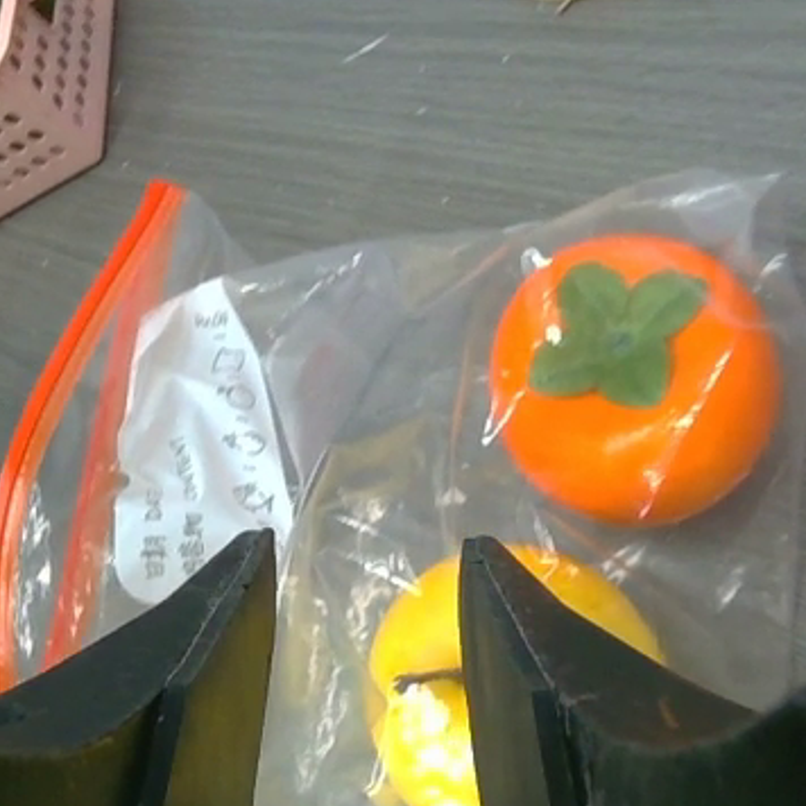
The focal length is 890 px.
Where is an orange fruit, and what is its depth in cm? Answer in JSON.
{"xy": [637, 374], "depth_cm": 23.4}
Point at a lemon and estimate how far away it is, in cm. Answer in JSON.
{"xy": [413, 687], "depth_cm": 21.8}
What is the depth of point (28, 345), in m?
0.49
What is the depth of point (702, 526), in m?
0.27
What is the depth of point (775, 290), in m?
0.28
